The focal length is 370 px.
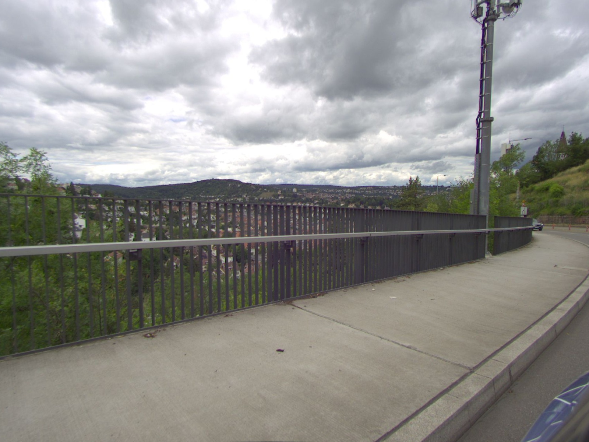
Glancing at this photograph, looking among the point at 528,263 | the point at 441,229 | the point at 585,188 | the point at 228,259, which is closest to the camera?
the point at 228,259

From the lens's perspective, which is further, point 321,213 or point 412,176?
point 412,176

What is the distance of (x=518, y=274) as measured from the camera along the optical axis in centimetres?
855

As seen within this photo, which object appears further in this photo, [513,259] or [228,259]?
[513,259]

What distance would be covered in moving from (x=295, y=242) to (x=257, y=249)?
0.57 meters

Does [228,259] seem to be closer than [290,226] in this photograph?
Yes

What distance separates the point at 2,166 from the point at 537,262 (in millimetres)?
12859

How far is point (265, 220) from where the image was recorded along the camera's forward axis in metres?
4.74

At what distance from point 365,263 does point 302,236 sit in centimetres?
187

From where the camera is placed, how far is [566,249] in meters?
15.8

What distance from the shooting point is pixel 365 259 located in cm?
651

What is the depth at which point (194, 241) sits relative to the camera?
3.89 metres

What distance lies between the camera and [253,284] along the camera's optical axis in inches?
699

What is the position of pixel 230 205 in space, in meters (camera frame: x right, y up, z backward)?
(-0.77, 0.17, -4.29)

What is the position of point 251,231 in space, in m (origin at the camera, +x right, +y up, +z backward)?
(-0.54, -0.13, -4.58)

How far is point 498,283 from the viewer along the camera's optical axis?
7255 mm

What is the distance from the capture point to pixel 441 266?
348 inches

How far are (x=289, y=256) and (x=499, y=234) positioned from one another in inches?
404

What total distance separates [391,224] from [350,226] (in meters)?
1.36

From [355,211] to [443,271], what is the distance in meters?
3.26

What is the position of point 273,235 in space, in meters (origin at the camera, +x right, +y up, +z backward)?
(-0.28, -0.18, -4.76)

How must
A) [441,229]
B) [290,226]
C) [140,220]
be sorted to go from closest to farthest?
1. [140,220]
2. [290,226]
3. [441,229]

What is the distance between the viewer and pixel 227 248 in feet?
14.4
